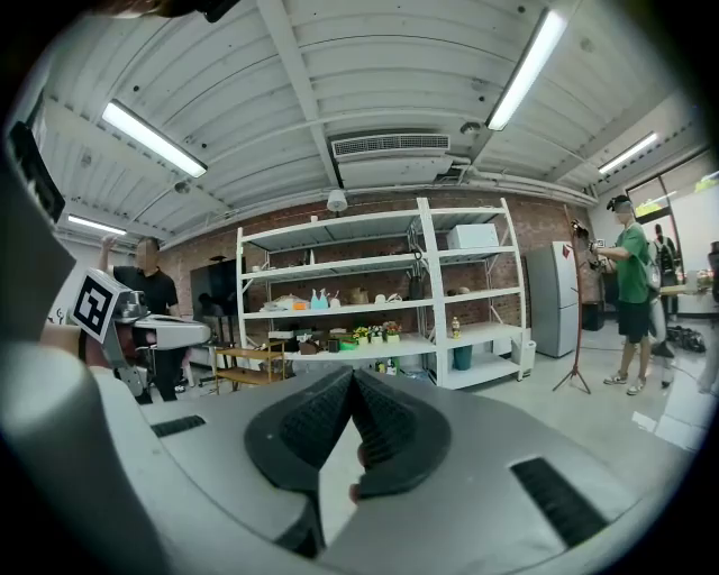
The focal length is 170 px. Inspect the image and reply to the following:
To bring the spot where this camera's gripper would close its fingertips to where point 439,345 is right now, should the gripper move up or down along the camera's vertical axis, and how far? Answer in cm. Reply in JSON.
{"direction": "down", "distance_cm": 46.4}

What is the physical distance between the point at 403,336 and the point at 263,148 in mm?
2771

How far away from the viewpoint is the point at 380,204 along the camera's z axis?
218.8cm

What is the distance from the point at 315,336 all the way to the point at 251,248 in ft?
5.624

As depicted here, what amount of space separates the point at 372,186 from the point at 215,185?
7.637 ft

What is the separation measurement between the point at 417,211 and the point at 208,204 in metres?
3.234

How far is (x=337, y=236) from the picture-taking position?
79.42 inches

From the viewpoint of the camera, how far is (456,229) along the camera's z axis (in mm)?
1486

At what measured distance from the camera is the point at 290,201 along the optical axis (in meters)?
2.189

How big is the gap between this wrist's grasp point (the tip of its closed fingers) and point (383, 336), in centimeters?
181.5

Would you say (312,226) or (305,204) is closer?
(312,226)

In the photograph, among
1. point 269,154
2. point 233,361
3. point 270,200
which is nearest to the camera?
point 269,154

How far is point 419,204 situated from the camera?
57.98 inches

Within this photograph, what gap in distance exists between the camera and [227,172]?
5.615 feet

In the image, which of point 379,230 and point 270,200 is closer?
point 379,230

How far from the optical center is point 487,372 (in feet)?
4.665

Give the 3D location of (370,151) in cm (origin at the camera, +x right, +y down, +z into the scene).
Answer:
(15.4, -141.3, 147.3)

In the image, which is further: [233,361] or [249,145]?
[233,361]

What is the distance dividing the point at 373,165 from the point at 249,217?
2062 mm

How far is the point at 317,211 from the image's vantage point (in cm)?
226.9

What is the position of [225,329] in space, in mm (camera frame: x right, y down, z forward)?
(-2013, 647, 2226)

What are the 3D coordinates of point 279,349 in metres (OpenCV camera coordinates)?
(-0.815, 0.665, 1.680)

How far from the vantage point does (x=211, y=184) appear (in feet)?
5.999

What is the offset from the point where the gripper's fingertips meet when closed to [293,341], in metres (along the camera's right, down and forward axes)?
(-0.651, 0.527, 1.615)

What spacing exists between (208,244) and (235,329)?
1.707 meters

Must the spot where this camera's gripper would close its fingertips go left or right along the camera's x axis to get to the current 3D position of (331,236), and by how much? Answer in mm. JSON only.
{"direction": "left", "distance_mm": 272}

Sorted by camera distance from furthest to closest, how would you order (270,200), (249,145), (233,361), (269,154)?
(270,200) > (233,361) > (269,154) > (249,145)
